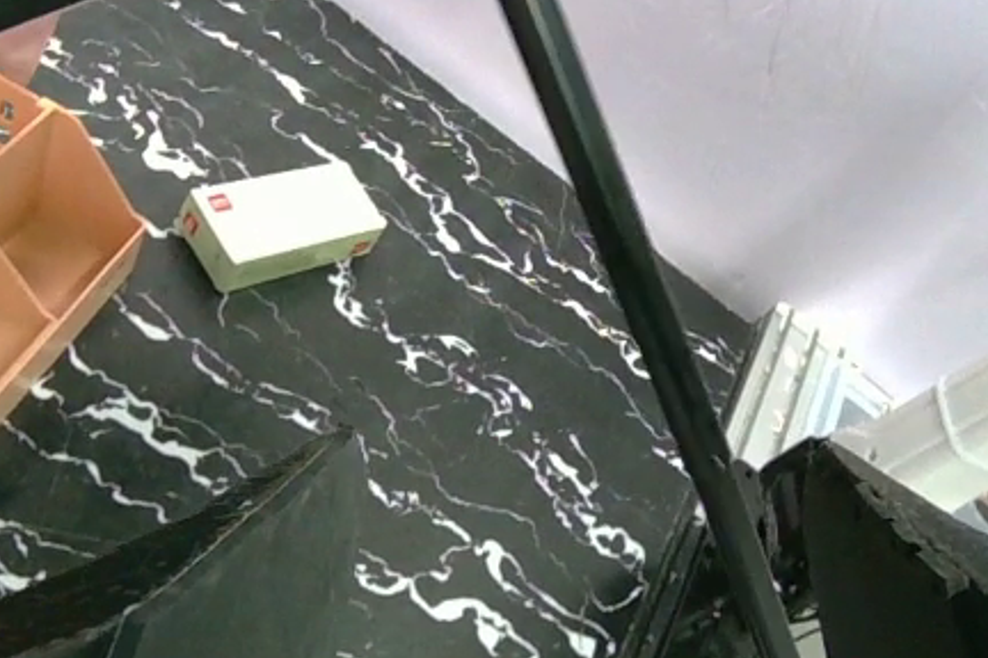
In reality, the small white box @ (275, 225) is 2.5 inches wide.
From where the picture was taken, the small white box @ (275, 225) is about 23.8 inches away.
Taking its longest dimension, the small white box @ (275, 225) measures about 4.6 inches.
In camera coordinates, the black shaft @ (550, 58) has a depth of 5.8 inches.
